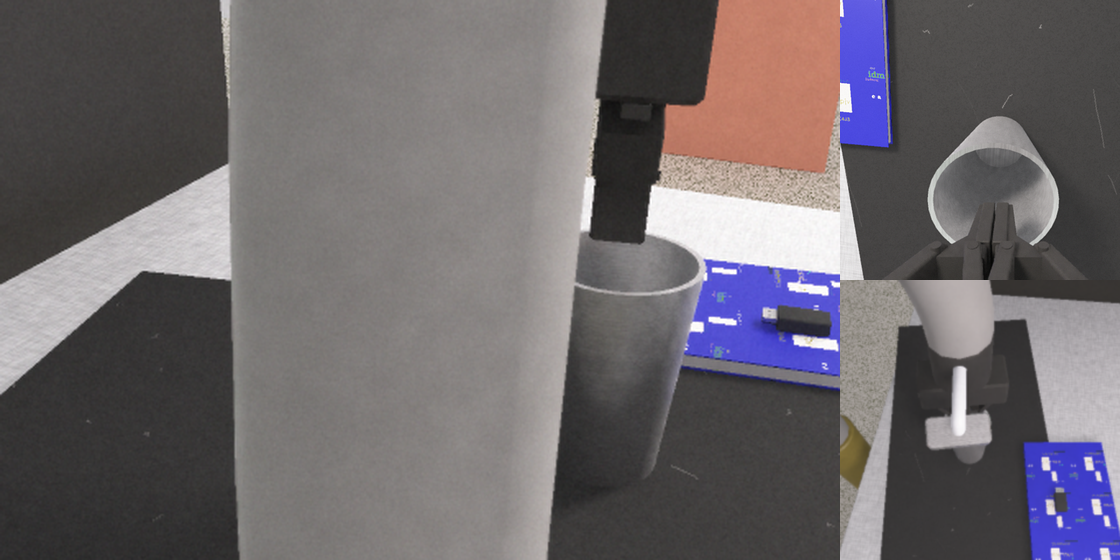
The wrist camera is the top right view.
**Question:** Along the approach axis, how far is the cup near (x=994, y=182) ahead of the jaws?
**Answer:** Approx. 93 millimeters.

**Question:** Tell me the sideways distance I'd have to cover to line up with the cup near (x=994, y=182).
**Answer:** Approximately 9 millimeters left.

